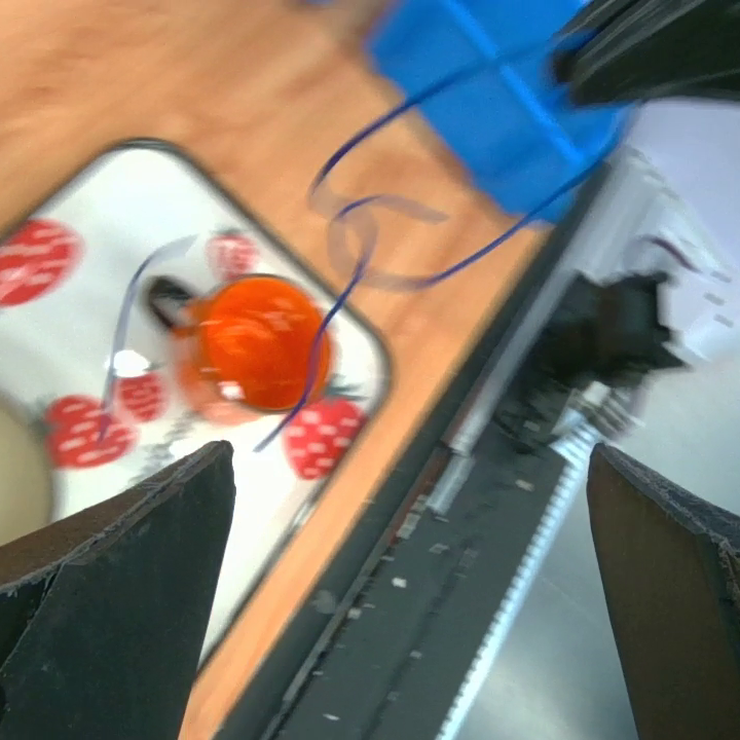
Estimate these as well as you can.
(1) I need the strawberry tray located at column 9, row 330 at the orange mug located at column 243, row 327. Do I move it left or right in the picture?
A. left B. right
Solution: B. right
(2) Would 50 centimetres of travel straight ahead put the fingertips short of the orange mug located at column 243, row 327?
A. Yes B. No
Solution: B. No
